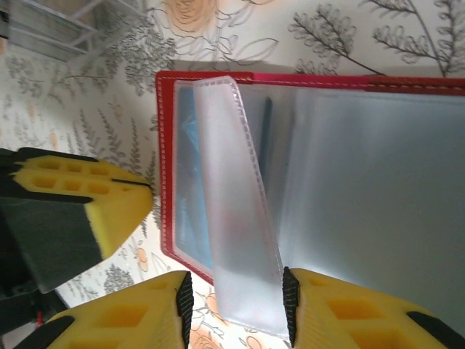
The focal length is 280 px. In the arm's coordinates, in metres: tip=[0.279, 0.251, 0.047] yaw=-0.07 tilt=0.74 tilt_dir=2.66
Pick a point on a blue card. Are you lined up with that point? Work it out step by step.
Blue card: pixel (190, 196)
Where the gripper would land if lowered vertically: (263, 265)
Offset right in the image ≈ -0.052 m
Offset up in the image ≈ 0.016 m
Image right, in the arm's axes = (cos(yaw), sin(yaw)) = (cos(-0.07), sin(-0.07)) = (0.998, -0.070)
Image up, in the arm's axes = (-sin(yaw), cos(yaw)) = (0.070, 0.998)
Move = offset right · image right + offset up · image up = -0.052 · (0.998, -0.070) + 0.016 · (0.070, 0.998) = (-0.051, 0.020) m
Target = tip + move = (0.279, 0.251) + (-0.051, 0.020) = (0.228, 0.271) m
Length of the move = √((-0.051)² + 0.020²) = 0.055 m
Lined up (within 0.02 m)? 0.055 ≥ 0.02, so no
